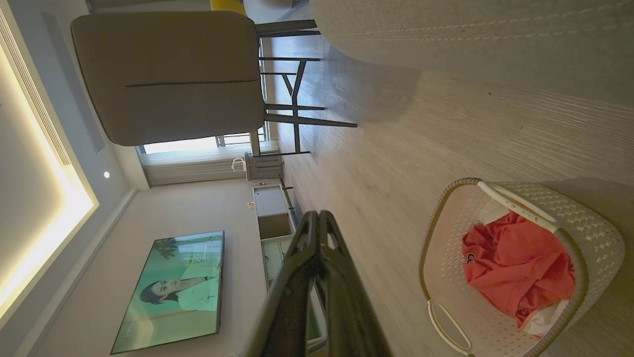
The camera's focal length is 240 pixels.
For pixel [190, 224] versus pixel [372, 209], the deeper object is pixel [190, 224].
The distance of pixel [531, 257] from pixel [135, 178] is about 4.50 m.
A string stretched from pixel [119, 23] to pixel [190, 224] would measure 2.77 m.
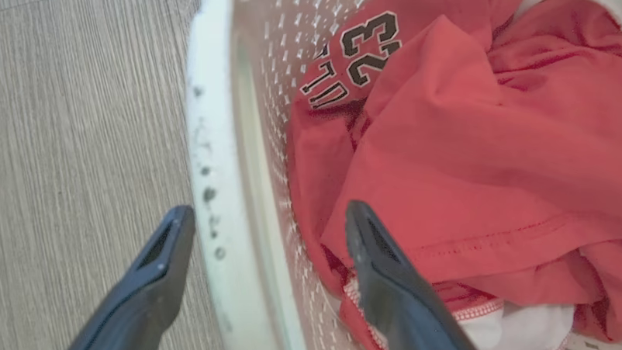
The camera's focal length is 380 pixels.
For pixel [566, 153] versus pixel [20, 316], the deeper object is pixel [20, 316].
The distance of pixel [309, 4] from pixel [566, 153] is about 0.13 m.
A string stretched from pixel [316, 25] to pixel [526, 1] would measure 0.13 m.
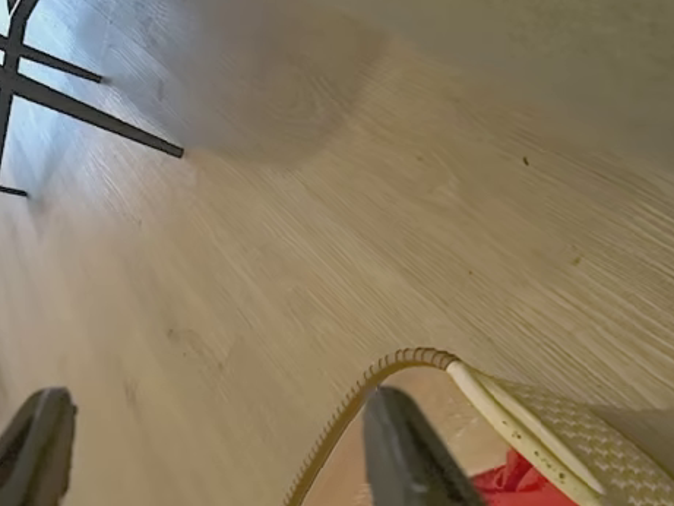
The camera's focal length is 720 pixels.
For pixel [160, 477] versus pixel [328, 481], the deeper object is pixel [160, 477].
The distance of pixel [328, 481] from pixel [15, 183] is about 1.77 m.
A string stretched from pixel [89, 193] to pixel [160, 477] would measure 0.68 m.
